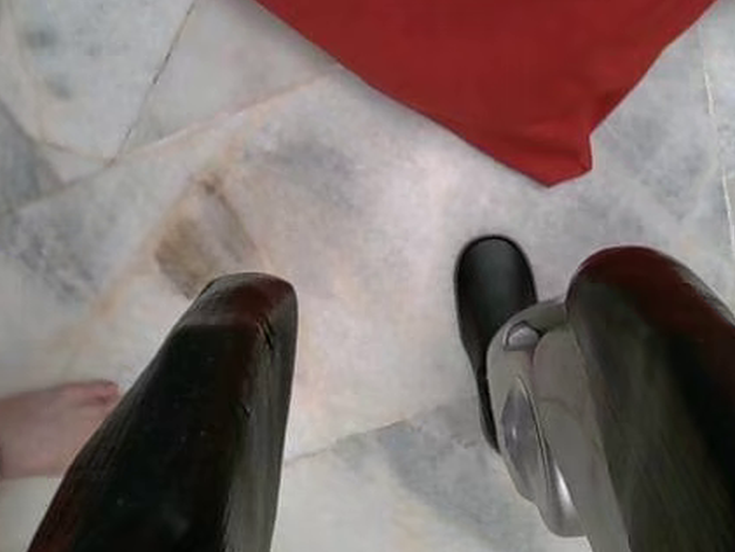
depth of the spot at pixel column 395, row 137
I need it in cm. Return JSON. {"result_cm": 61.3}
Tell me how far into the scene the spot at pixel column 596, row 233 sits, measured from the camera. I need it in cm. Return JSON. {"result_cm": 59.7}
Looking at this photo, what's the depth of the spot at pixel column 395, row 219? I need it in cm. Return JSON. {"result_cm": 62.4}
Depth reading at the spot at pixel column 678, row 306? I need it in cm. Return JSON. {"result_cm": 7.9}
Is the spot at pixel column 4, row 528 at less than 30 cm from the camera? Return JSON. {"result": false}
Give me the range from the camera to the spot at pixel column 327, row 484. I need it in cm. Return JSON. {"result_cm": 66.4}
